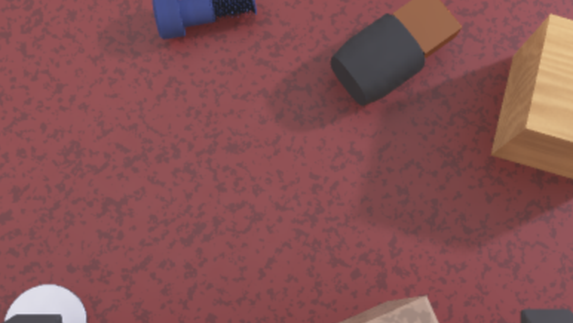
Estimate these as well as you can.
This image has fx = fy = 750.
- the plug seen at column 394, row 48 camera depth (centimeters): 19
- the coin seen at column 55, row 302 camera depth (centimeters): 19
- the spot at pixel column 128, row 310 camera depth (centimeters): 19
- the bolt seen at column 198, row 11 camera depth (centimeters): 20
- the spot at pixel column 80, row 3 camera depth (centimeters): 21
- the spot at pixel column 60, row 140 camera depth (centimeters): 20
